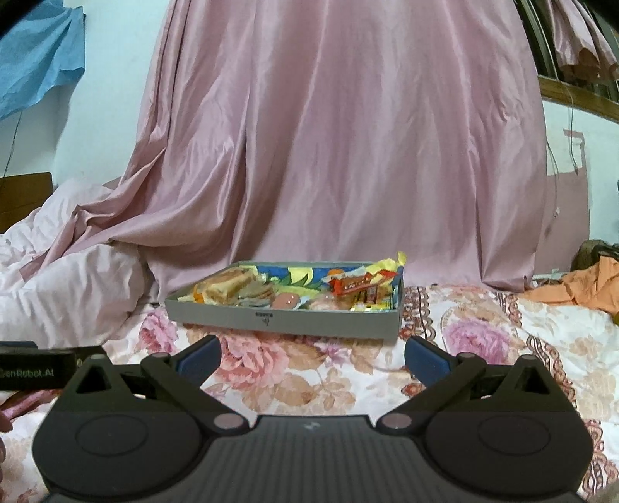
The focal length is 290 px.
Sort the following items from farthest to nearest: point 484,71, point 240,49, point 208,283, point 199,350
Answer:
point 240,49
point 484,71
point 208,283
point 199,350

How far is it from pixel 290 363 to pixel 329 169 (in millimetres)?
458

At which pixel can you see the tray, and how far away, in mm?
(285, 321), 345 mm

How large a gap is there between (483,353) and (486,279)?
39.5 centimetres

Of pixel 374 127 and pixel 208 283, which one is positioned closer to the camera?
pixel 208 283

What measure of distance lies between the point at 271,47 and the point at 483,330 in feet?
2.257

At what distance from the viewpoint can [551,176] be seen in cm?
51.3

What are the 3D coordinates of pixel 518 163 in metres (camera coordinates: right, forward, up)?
(0.474, 0.501, 0.244)

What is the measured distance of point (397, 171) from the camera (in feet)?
1.915

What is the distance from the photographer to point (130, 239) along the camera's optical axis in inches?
18.42

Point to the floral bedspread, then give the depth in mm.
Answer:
[309,382], 349 mm

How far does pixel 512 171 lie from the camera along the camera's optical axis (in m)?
0.516

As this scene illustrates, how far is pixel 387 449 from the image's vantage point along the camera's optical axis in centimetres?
4.7

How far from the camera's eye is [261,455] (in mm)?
45

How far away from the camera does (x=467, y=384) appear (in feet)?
0.222

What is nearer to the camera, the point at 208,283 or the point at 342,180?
the point at 208,283

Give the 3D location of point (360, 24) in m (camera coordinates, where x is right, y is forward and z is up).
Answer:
(0.113, 0.491, 0.584)

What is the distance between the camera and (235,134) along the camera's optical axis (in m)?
0.600

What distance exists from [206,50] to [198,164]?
1.066ft
